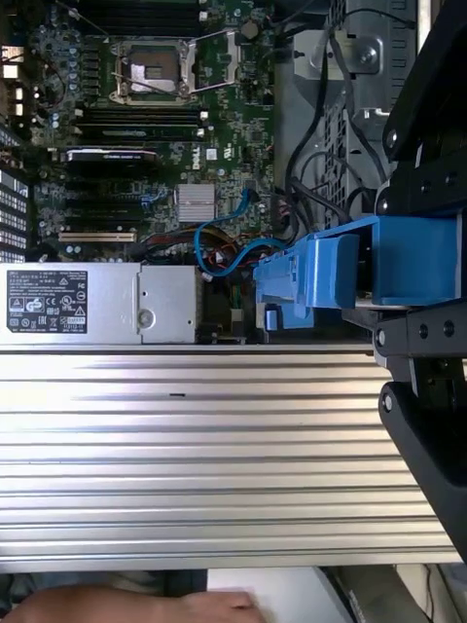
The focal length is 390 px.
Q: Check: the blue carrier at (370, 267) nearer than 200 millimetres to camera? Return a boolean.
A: true
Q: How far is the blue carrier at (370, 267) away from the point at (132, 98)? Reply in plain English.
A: About 448 millimetres apart.
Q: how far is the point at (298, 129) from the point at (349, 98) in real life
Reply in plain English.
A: Somewhere around 139 millimetres.
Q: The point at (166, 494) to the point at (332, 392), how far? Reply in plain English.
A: Around 236 millimetres, point to point.
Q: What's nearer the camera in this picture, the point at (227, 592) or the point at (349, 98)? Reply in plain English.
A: The point at (349, 98) is nearer the lens.
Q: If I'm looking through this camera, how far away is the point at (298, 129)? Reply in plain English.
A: Estimated at 477 millimetres.
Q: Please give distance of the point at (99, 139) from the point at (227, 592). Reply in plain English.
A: About 637 millimetres, straight-line.
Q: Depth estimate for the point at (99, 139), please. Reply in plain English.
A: It's 446 millimetres away.
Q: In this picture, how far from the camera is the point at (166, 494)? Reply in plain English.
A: Depth: 464 millimetres.
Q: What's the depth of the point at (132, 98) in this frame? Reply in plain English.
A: I'd say 455 millimetres.
